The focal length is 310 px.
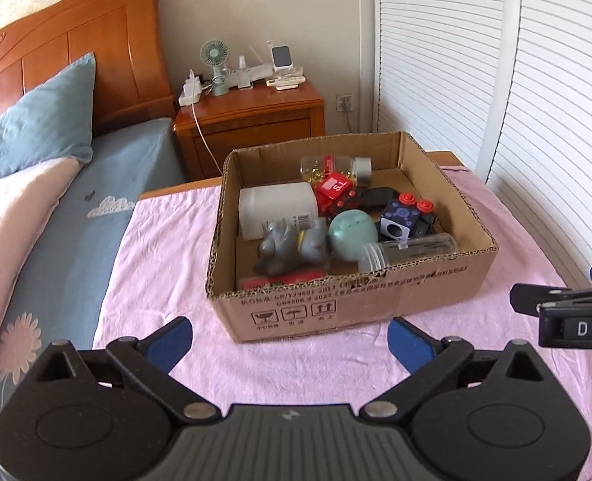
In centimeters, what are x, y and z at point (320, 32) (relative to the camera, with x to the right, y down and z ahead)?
(10.4, -85.6, 105.2)

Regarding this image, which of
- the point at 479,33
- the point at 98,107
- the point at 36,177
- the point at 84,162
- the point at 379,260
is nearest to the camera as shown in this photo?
the point at 379,260

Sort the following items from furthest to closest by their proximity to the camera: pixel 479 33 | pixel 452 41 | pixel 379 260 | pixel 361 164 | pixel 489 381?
pixel 452 41
pixel 479 33
pixel 361 164
pixel 379 260
pixel 489 381

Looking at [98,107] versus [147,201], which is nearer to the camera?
[147,201]

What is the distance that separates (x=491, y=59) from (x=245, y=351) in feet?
2.514

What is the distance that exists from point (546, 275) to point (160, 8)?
1.354 meters

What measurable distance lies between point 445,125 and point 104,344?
0.972 meters

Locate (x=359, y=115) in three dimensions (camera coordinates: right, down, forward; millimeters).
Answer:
(302, -589, 1352)

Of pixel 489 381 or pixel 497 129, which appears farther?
pixel 497 129

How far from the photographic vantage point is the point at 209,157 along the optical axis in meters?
0.949

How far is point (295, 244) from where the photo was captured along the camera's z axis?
284 mm

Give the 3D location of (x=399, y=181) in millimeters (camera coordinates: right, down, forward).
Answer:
(147, -84, 415)

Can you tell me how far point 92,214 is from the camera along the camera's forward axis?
593mm

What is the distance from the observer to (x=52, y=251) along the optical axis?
513 mm

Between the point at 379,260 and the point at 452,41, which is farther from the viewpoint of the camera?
the point at 452,41

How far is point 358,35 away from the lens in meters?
1.078

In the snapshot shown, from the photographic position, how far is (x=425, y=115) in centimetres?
90.7

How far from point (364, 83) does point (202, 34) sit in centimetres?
72.3

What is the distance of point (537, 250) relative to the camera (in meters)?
0.314

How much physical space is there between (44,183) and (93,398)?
827 millimetres

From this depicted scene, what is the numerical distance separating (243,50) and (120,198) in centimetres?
80.7

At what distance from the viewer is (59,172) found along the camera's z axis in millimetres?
648

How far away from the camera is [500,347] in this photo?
0.240 m
